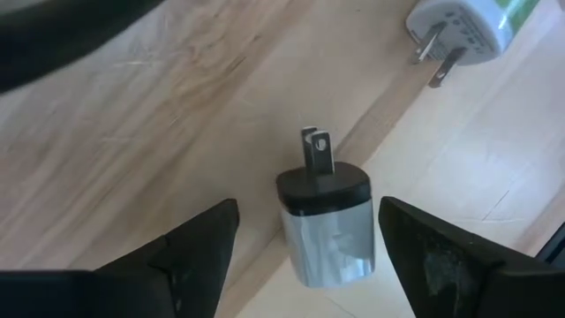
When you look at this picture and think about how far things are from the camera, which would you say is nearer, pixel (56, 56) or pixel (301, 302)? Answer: Pixel (56, 56)
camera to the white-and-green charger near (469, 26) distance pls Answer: ~9.4 cm
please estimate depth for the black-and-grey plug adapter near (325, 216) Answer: ~8.6 cm
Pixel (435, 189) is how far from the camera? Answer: ~13.0 cm
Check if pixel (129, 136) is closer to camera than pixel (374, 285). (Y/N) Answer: Y
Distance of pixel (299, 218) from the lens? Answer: ~8.8 cm
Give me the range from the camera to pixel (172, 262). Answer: ~6.0 cm
